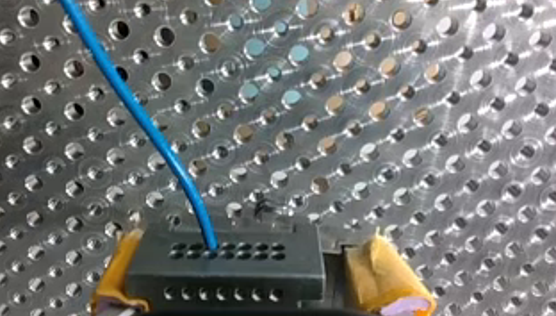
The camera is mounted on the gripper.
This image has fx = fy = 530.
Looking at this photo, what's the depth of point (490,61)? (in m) 0.242 m
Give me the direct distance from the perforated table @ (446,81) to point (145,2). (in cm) 13.7 cm
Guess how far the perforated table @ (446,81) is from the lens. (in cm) 24.5 cm
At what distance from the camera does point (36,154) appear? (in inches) 10.1 in
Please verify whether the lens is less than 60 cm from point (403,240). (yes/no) yes
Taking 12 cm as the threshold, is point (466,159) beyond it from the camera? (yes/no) yes
